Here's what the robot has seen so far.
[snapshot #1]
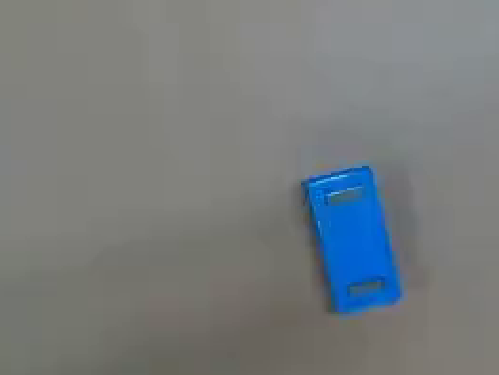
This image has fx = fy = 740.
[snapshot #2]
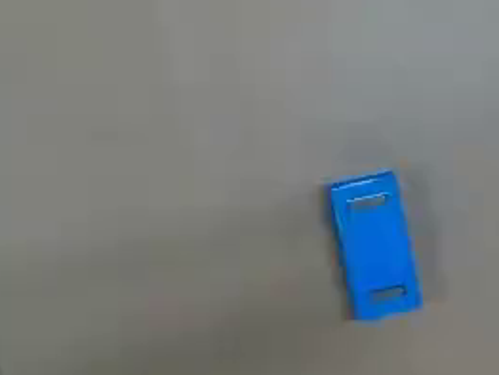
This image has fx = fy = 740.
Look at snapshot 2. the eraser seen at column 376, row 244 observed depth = 55.4 cm
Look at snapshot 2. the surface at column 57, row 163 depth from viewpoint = 61.0 cm
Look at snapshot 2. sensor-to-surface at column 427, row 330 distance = 58.6 cm
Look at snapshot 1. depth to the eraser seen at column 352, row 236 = 56.1 cm
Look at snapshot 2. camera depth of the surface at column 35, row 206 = 61.6 cm
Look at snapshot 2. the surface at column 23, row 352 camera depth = 62.9 cm
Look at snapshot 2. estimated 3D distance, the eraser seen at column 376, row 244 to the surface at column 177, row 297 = 16.7 cm
